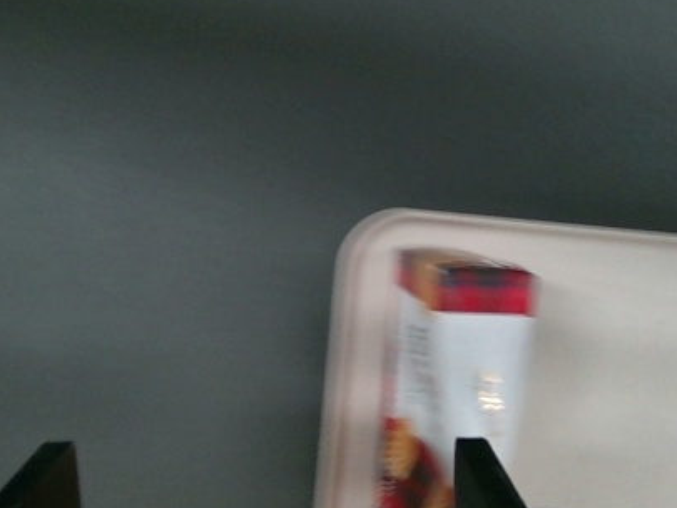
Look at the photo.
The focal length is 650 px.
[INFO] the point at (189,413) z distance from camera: 355 millimetres
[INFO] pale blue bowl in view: no
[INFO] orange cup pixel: orange cup not visible
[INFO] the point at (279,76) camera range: 348 millimetres
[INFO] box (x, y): (463,396)
